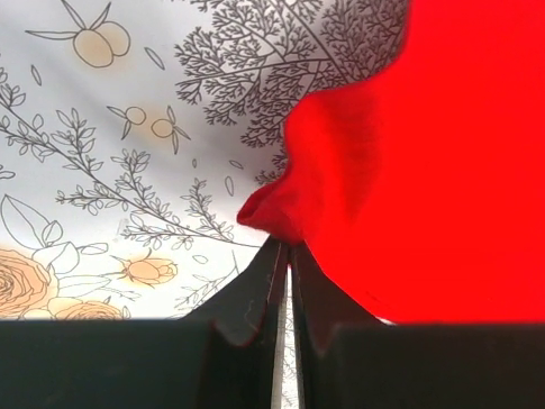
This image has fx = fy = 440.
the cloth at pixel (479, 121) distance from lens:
16cm
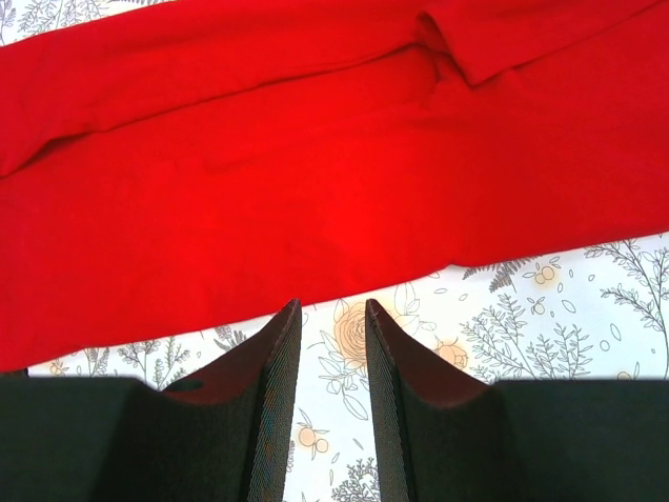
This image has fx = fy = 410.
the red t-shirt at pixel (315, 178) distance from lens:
28cm
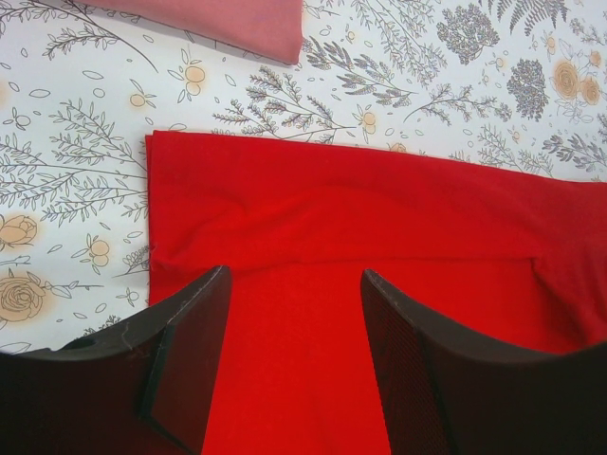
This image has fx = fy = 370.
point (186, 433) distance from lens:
9cm
